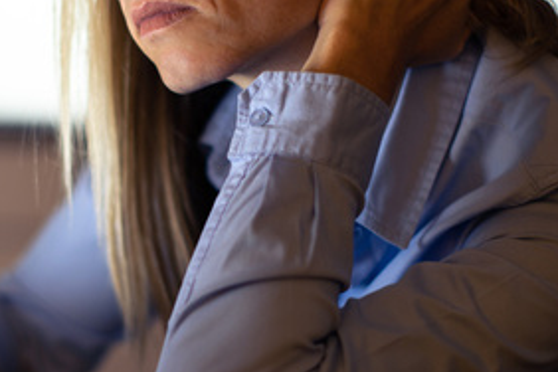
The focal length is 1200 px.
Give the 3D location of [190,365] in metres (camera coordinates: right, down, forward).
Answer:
(-0.05, 0.11, 0.74)

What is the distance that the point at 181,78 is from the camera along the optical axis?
3.35ft

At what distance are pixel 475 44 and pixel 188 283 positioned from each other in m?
0.38

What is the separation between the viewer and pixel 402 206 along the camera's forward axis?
3.28ft

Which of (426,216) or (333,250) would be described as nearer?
(333,250)

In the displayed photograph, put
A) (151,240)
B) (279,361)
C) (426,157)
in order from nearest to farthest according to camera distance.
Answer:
(279,361) → (426,157) → (151,240)

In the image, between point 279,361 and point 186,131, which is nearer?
point 279,361

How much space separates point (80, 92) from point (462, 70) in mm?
459

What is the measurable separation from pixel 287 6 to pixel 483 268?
0.32 metres

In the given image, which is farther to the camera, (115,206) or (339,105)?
(115,206)

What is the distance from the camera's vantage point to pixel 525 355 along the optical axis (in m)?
0.81

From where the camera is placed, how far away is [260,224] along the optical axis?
2.58 feet

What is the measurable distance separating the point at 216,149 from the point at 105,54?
5.9 inches

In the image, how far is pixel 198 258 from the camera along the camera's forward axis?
80 centimetres

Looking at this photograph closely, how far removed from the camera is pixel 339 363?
29.6 inches

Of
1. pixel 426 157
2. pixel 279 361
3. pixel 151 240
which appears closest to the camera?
pixel 279 361

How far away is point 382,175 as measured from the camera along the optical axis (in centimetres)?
101

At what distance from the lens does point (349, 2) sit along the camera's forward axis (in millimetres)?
918

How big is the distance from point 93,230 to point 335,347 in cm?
59

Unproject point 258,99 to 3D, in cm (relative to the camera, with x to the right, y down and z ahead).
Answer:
(-2, -6, 86)

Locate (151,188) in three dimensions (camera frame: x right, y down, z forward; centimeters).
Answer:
(-13, 0, 121)

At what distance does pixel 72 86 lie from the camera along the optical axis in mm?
1289

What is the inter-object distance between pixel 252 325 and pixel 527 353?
193 mm
